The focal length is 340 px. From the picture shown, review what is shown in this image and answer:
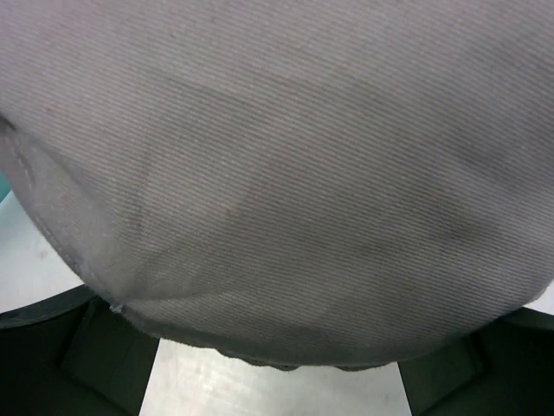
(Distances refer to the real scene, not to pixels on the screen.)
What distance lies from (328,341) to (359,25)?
2.18 inches

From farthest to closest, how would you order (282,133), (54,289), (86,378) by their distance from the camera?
(54,289) > (86,378) > (282,133)

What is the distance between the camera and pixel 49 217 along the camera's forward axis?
0.066 m

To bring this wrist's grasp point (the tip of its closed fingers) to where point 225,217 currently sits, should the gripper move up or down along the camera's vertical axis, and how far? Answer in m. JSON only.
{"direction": "up", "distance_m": 0.017}

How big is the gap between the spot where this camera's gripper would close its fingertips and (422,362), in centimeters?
7.3

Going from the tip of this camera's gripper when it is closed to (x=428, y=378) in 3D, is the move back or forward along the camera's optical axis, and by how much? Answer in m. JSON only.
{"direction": "back", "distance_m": 0.054}

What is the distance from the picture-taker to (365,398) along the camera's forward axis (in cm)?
26.0

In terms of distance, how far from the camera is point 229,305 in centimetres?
6.4

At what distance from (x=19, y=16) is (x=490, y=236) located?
9.0 cm

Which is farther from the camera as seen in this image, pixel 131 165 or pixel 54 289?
pixel 54 289

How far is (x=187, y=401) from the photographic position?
0.262 meters

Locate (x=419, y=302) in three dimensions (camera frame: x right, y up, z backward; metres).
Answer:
(0.027, -0.018, -0.063)

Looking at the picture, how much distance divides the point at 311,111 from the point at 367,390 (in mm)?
267

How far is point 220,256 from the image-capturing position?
0.062 metres

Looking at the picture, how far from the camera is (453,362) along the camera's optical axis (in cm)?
8.2

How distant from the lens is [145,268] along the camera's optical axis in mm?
63

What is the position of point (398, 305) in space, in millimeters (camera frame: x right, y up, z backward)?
(23, -18, -63)

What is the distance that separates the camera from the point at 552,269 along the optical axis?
6.4 centimetres

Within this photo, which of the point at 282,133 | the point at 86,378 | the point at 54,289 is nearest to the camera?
the point at 282,133

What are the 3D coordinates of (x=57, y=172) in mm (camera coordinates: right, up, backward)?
(-40, 6, -63)

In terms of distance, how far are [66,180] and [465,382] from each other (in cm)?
9.4

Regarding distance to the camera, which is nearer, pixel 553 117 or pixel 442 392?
pixel 553 117

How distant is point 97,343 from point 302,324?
56 mm

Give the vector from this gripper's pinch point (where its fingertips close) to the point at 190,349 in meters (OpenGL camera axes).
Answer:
(-0.065, -0.096, -0.122)

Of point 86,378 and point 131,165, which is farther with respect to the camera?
point 86,378

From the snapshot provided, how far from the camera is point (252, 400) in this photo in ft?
0.857

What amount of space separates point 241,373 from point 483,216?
9.92 inches
